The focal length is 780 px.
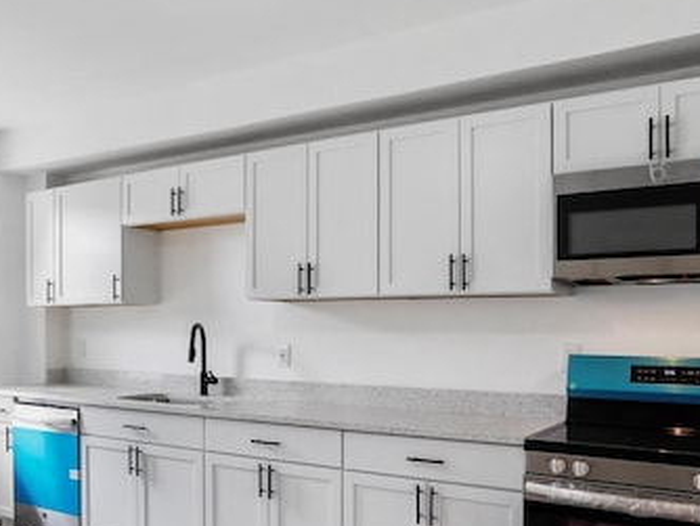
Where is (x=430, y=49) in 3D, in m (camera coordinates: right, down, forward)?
(0.33, -0.90, 3.47)

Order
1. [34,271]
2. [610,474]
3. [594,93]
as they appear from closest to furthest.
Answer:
[610,474]
[594,93]
[34,271]

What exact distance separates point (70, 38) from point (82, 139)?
46.8 inches

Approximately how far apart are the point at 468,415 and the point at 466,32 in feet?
5.34

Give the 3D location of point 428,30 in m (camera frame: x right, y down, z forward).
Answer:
(0.32, -0.98, 3.48)

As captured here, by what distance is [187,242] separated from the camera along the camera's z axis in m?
4.59

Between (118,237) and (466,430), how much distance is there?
2.43 m

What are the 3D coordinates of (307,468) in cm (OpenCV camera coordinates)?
(-19, 89, 329)

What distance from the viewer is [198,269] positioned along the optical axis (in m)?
4.53

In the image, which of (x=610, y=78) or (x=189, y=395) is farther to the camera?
(x=189, y=395)

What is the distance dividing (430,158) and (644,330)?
1.11m

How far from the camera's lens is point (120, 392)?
441 cm

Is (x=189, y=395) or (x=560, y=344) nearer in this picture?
(x=560, y=344)

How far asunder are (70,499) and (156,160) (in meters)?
2.07

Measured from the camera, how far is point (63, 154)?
4.67 meters

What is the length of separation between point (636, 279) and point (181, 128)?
7.87ft

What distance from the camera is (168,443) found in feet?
12.1

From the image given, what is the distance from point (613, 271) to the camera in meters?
3.00

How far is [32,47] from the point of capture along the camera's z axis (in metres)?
3.55

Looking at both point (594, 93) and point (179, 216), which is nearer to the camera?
point (594, 93)

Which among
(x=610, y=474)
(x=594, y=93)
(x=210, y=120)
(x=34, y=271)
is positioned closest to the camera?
(x=610, y=474)

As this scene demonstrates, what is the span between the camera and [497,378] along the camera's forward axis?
11.7 ft

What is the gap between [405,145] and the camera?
3.51 metres
